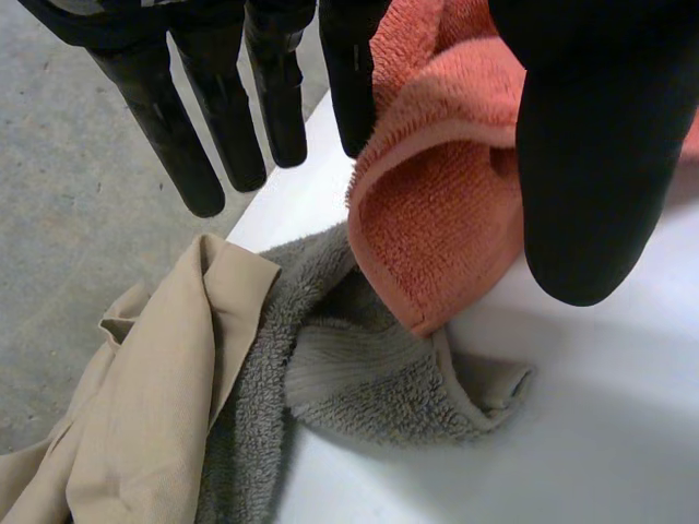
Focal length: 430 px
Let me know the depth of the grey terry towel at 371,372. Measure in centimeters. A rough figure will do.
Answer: 16 cm.
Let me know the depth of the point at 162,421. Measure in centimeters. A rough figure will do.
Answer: 16 cm.
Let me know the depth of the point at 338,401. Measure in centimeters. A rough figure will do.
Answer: 16 cm.
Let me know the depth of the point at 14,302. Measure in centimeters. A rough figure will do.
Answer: 45 cm.
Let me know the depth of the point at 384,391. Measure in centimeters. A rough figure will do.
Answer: 15 cm.
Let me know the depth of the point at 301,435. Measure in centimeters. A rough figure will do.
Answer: 18 cm.
